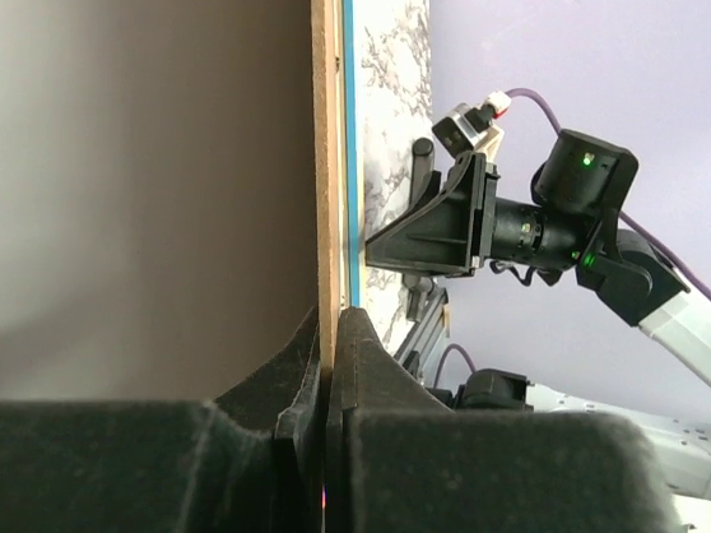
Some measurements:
Estimate how far point (x=660, y=167) lies from point (x=524, y=305) in the physical scene. Answer: 28.6 cm.
What's the camera's distance to point (x=396, y=92)? Answer: 56.8 cm.
Point (x=565, y=189) or point (x=524, y=305): which one is farther away from the camera? Answer: Point (x=524, y=305).
